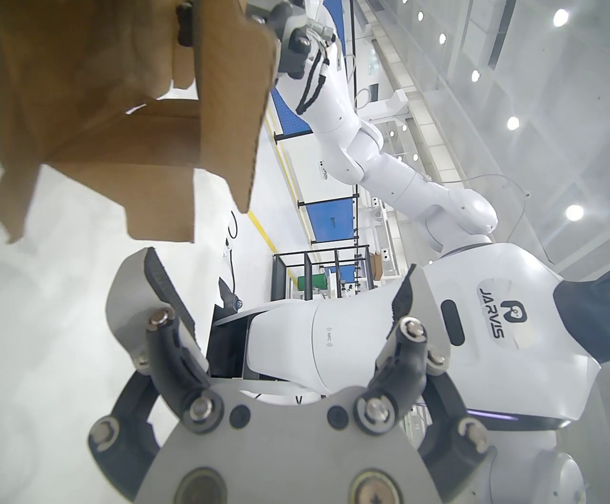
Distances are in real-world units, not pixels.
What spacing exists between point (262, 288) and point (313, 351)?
1784 mm

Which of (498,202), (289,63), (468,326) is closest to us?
(289,63)

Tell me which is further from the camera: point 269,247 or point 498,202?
point 498,202

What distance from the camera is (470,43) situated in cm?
333.2

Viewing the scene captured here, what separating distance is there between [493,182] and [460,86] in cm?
185.8

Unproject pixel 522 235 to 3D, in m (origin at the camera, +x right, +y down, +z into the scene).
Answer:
(3.358, -0.299, 3.132)

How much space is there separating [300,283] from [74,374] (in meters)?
3.08

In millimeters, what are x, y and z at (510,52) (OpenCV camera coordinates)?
(3051, -2827, 2773)

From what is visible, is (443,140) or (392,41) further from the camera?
(392,41)

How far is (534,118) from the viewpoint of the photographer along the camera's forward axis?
8.831 feet

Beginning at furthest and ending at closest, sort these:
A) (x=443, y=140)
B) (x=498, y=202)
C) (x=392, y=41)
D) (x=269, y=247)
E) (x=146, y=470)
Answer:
(x=392, y=41) → (x=443, y=140) → (x=498, y=202) → (x=269, y=247) → (x=146, y=470)

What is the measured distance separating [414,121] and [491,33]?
1864 millimetres

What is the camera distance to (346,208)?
403.0cm

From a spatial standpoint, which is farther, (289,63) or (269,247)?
(269,247)

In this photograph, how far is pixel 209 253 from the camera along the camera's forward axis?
434 millimetres

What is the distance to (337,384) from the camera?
0.47m

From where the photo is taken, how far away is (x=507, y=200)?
3279 millimetres

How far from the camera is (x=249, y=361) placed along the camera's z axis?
570 mm

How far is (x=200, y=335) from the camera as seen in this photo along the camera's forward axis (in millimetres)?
381

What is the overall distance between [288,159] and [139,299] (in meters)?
3.71

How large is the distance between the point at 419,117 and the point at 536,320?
5.71 m

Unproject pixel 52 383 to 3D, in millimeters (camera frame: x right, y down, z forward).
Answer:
(-194, 104, 168)

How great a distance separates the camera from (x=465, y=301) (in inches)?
13.20
